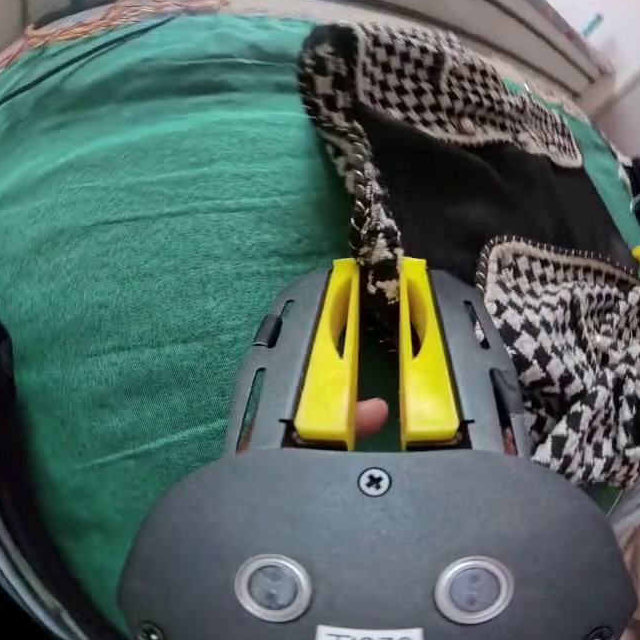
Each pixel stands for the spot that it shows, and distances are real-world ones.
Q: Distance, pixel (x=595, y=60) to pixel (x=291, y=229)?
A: ~117.0 inches
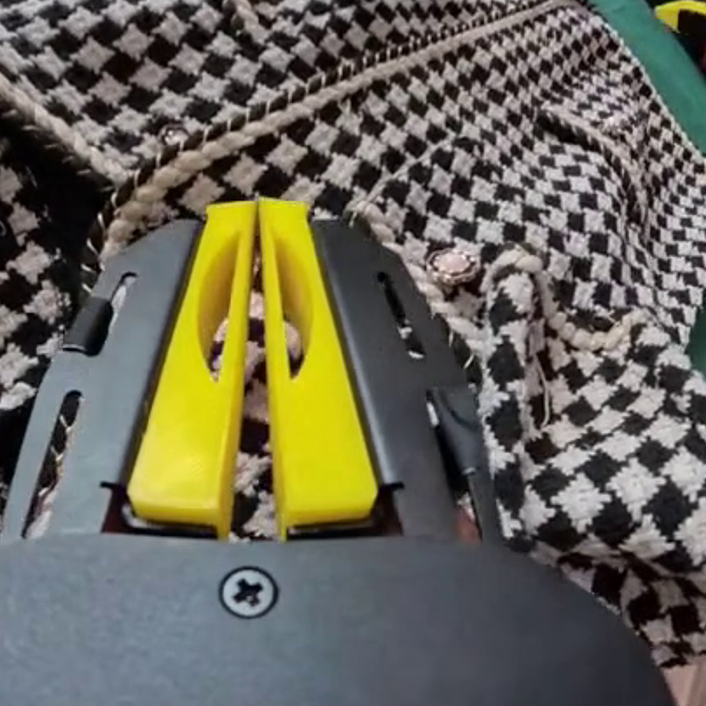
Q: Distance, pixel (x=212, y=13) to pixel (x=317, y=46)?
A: ~3.1 inches
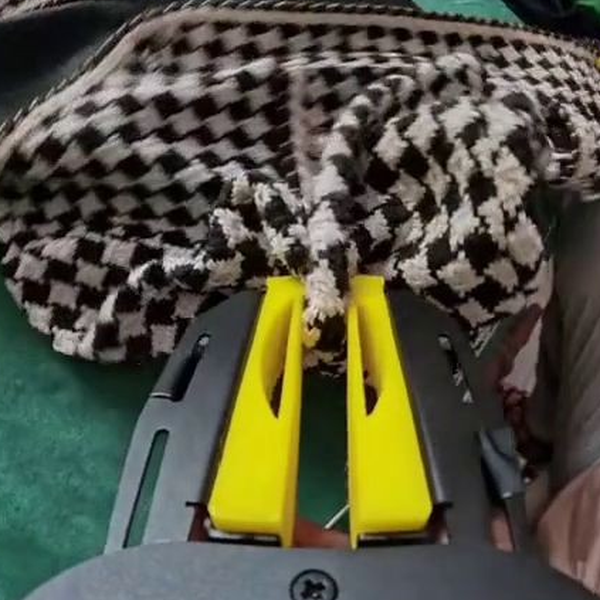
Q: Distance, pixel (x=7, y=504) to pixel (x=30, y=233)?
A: ~6.8 inches
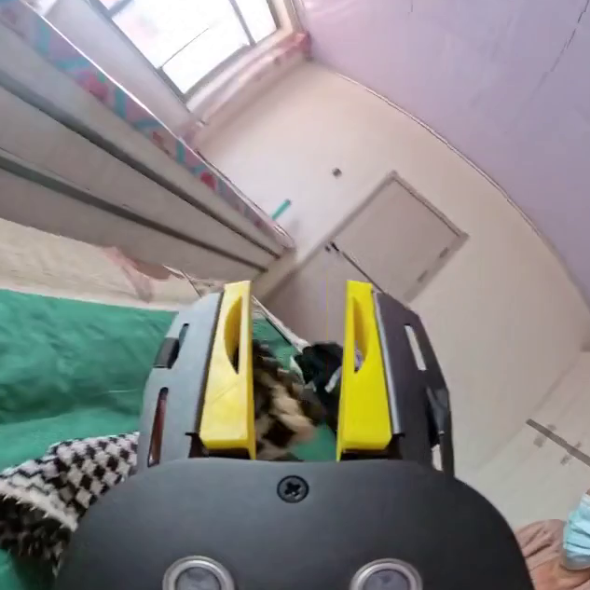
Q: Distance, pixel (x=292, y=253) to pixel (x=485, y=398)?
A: ~113.5 inches
